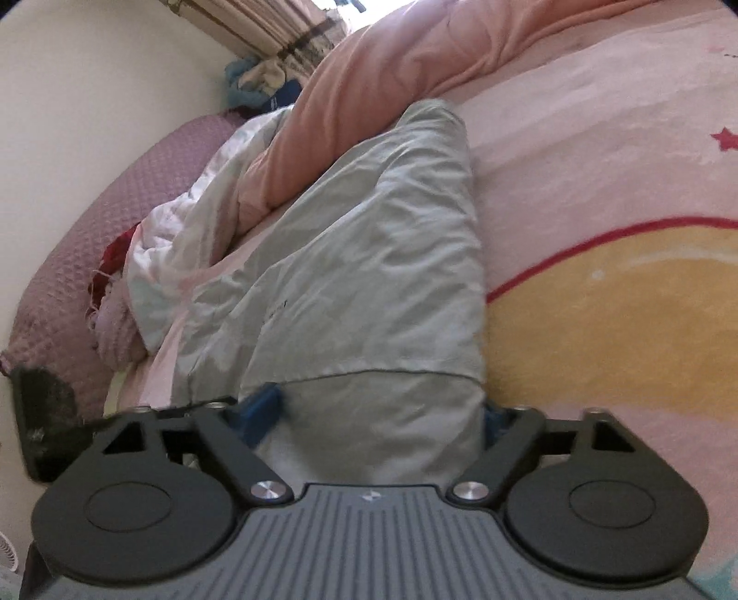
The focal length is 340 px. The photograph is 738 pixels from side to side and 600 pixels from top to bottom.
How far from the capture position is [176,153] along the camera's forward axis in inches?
57.79

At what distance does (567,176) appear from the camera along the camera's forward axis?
16.3cm

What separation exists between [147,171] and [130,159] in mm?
330

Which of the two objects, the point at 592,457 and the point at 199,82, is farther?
the point at 199,82

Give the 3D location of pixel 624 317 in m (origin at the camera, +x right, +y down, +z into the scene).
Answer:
(0.101, 0.003, 0.106)

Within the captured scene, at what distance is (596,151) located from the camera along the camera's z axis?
15.4cm

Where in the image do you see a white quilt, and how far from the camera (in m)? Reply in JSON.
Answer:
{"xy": [183, 241], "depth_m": 0.656}

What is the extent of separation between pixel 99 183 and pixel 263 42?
1.369 meters

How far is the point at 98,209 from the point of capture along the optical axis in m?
1.069

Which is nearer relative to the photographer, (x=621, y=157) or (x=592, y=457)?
(x=592, y=457)

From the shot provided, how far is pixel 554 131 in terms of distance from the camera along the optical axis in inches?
7.53

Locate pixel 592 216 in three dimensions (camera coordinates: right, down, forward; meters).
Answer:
(0.111, -0.047, 0.138)

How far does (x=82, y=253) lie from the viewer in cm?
92.7

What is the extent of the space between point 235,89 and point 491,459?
2531mm

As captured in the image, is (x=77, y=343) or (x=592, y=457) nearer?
(x=592, y=457)

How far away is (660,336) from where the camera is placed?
92 mm

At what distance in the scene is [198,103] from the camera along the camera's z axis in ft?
5.842

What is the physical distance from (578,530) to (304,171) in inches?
24.50

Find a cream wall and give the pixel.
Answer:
(92, 92)
